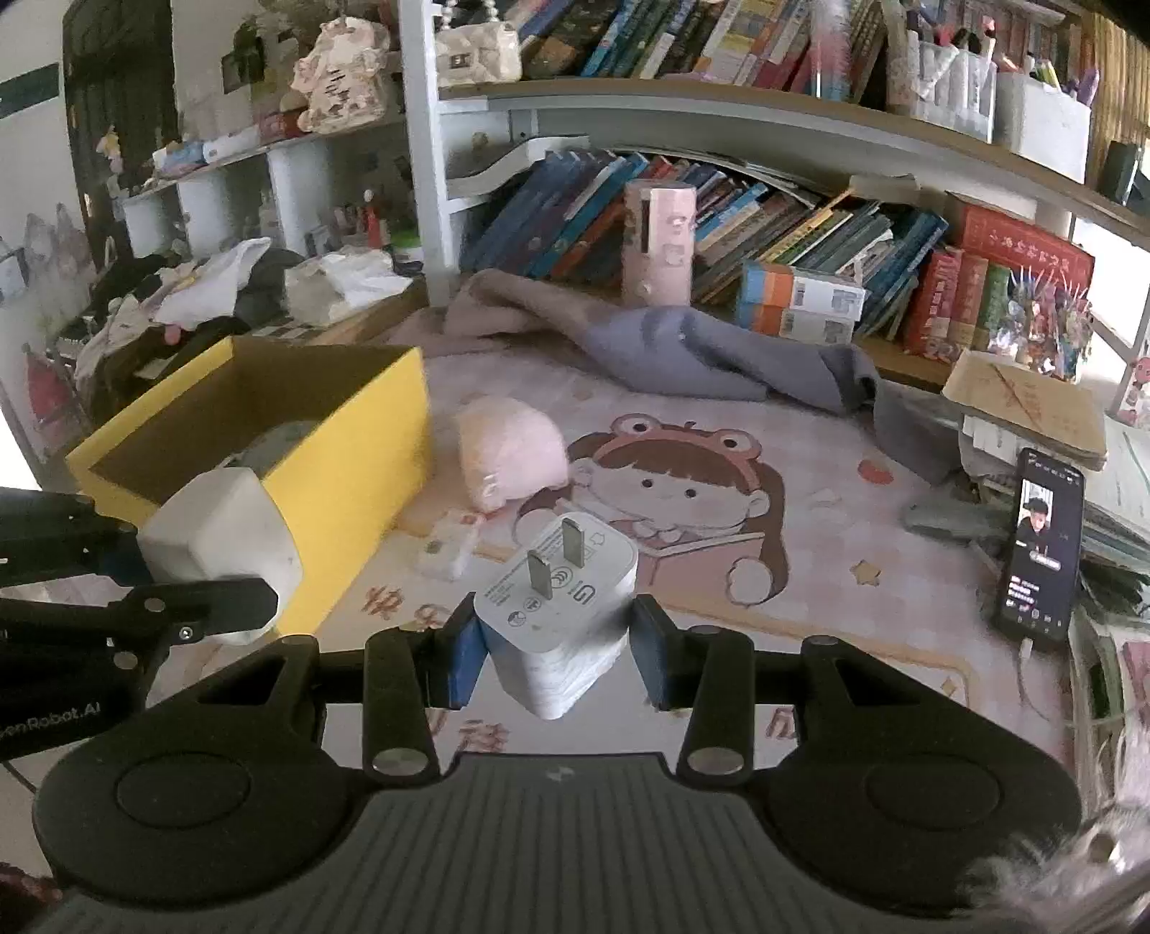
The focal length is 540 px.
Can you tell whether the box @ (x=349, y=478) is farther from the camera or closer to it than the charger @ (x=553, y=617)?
farther

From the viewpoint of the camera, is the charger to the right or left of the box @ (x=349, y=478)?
right

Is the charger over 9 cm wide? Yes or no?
no

